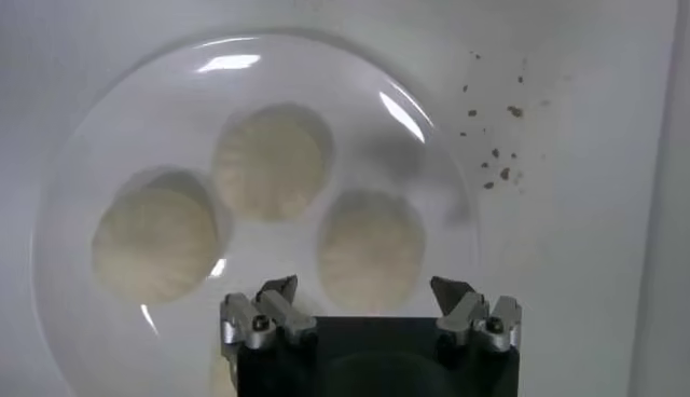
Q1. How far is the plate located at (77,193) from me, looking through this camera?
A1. 250 mm

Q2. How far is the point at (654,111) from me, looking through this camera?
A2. 329 mm

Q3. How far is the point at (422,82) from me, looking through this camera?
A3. 302 mm

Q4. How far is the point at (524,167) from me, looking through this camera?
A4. 315 mm

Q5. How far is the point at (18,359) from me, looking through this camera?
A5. 258 mm

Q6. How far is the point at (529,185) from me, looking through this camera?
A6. 316 mm

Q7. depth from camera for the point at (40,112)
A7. 261 mm

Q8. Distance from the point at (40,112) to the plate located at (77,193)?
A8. 71 mm

